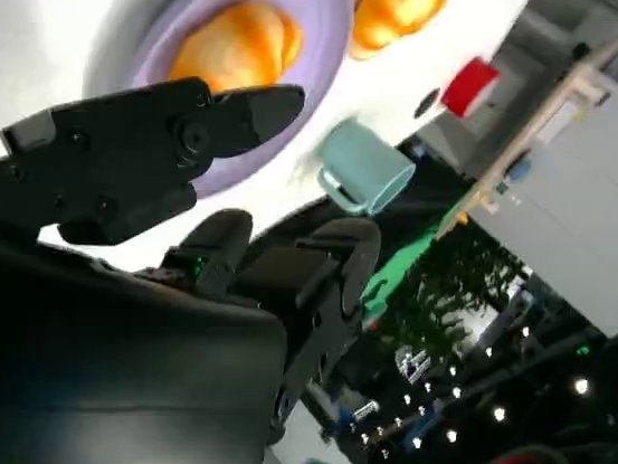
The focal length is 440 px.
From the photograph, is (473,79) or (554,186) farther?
(554,186)

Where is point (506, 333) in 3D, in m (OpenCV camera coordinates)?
(1.969, 1.015, 4.429)

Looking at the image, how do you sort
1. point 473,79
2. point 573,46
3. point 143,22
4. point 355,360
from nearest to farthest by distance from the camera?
point 143,22 < point 473,79 < point 573,46 < point 355,360

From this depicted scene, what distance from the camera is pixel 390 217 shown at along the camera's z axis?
106.3cm

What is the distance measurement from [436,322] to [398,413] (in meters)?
0.992

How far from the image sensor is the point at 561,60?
1.905m

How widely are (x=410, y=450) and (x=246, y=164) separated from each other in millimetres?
4817

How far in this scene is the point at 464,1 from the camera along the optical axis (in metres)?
0.509

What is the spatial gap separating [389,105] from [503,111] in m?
1.673

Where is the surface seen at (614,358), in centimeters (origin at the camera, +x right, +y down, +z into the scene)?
(275.5, 114.3, 403.1)

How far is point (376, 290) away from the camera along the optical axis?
1183mm

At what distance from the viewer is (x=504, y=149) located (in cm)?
195.9

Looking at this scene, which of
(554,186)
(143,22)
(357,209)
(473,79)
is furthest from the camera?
(554,186)

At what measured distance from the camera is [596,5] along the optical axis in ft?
6.054

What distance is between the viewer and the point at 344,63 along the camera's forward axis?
408 mm

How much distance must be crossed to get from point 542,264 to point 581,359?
2.156 metres

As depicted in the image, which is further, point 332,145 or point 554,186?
point 554,186

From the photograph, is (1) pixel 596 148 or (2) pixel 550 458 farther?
(2) pixel 550 458

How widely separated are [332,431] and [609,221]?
6.792ft

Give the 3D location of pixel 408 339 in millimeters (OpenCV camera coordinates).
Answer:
(971, 1052, 4344)

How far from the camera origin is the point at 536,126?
6.234 ft

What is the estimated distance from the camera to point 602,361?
4.075 meters

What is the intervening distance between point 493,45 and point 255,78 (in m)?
0.621
